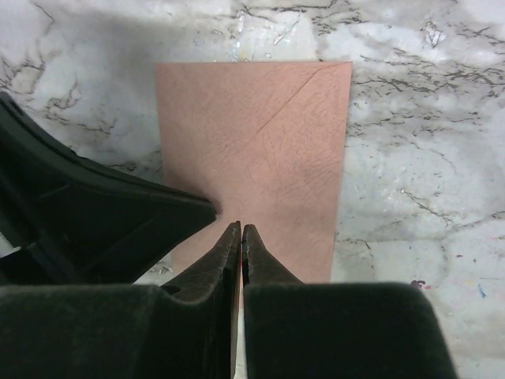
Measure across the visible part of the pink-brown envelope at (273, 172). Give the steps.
Physical span ~ 10.9 cm
Edge pixels: (164, 172), (341, 172)
Span in pixels = 341 - 164 = 177 px
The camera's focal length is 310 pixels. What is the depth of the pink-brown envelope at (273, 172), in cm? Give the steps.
Distance from the camera = focal length * physical span / span in pixels = 310 * 10.9 / 177 = 19.1 cm
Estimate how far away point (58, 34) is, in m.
0.182
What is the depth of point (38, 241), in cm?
12.7
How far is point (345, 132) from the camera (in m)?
0.169
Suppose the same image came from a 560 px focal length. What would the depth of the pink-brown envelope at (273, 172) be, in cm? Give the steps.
Distance from the camera = focal length * physical span / span in pixels = 560 * 10.9 / 177 = 34.5 cm
